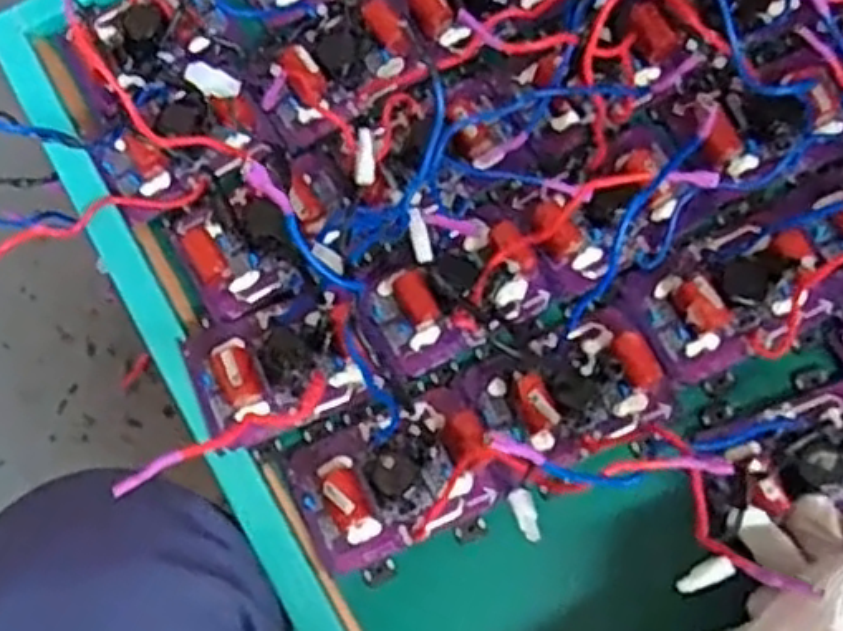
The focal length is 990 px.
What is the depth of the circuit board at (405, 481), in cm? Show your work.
Edge pixels: (316, 546), (490, 471)
Actual size: about 9.4 cm
Apparent size = sqrt((490 - 316)^2 + (546 - 471)^2) = 189 px
Distance = focal length * actual size / apparent size = 990 * 9.4 / 189 = 49.2 cm
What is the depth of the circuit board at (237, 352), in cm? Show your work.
Edge pixels: (346, 303), (208, 450)
Actual size: about 10.3 cm
Apparent size = sqrt((346 - 208)^2 + (450 - 303)^2) = 202 px
Distance = focal length * actual size / apparent size = 990 * 10.3 / 202 = 50.5 cm
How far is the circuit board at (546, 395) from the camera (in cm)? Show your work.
Edge pixels: (509, 386), (662, 386)
Actual size: about 7.7 cm
Apparent size = 662 - 509 = 153 px
Distance = focal length * actual size / apparent size = 990 * 7.7 / 153 = 49.8 cm
